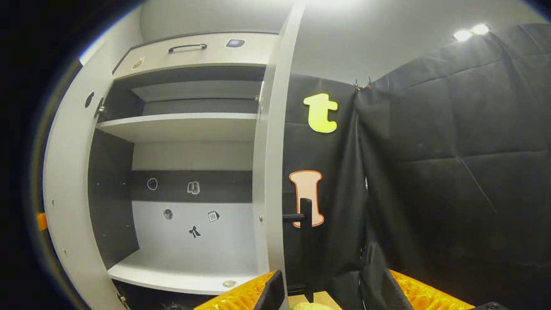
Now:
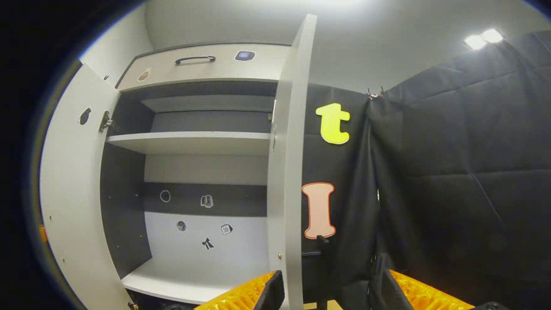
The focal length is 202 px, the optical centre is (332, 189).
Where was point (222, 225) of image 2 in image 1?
[209, 212]
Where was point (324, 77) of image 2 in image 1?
[312, 69]
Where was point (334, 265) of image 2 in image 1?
[324, 256]
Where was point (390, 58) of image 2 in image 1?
[378, 51]
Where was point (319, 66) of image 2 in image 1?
[308, 58]
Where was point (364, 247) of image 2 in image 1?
[353, 236]
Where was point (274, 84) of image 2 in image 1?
[262, 68]
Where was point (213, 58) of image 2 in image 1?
[204, 45]
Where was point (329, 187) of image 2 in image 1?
[317, 175]
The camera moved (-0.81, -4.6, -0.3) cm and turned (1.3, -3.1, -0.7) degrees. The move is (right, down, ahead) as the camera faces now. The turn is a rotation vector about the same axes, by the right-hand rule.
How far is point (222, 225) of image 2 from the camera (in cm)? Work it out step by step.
Match in image 1: (209, 212)
Lens distortion: too large to triangulate
Depth by eye ~ 62.1 cm
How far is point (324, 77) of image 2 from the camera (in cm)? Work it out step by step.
Match in image 1: (312, 69)
Lens distortion: too large to triangulate
Depth by eye ~ 110.3 cm
